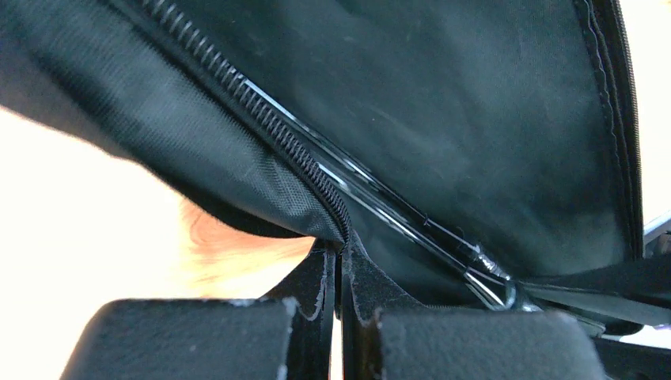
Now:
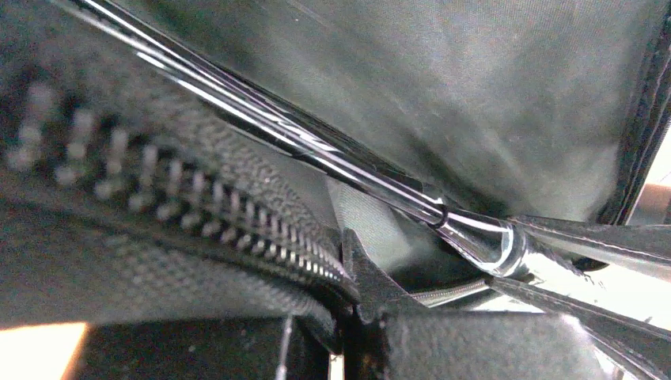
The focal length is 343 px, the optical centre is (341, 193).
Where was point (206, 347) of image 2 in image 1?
on the gripper
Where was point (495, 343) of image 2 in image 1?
on the gripper
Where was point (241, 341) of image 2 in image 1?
on the gripper
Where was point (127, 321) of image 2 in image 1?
on the gripper
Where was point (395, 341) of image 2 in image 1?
on the gripper
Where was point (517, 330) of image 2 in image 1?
on the gripper
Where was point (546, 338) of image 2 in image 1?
on the gripper
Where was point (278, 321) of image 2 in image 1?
on the gripper
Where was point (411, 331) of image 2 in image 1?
on the gripper
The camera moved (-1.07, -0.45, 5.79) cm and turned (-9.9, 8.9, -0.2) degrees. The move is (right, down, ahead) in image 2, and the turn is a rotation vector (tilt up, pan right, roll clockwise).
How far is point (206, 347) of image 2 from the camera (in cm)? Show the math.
In image 1: it moves with the camera, so can't triangulate
Estimated depth ≈ 3.1 cm
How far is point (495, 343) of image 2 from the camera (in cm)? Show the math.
In image 1: it moves with the camera, so can't triangulate
Estimated depth ≈ 3.1 cm
